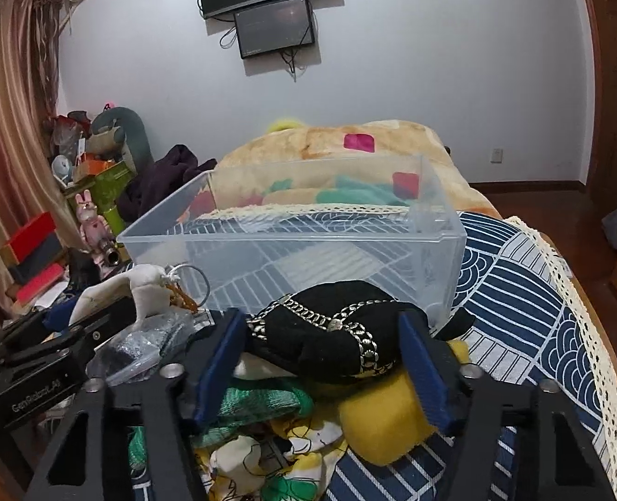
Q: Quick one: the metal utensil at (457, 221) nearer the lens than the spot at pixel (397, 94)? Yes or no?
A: metal utensil not found
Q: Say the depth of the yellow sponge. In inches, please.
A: about 3.8 in
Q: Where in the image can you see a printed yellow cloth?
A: (272, 469)
